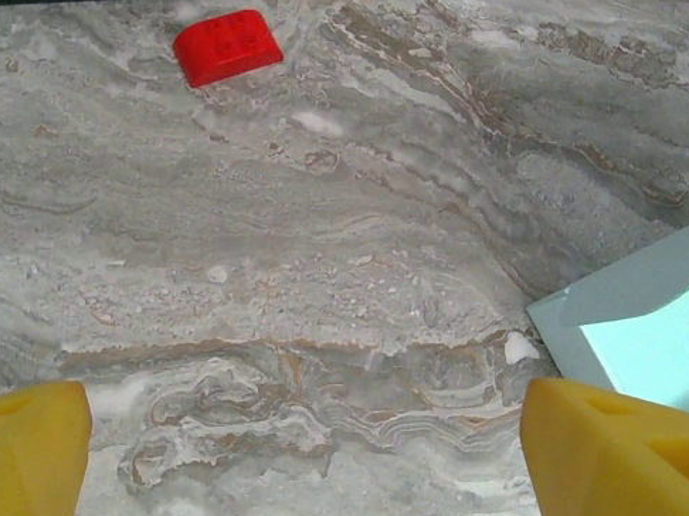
Q: Would a gripper entering from the left border of the photo reach the paper box located at (647,329) sooner than one entering from the right border?
A: No
Q: To spot the paper box located at (647,329) near the beginning of an edge-to-edge sweep of the photo, should the sweep begin at the left or right edge?
A: Right
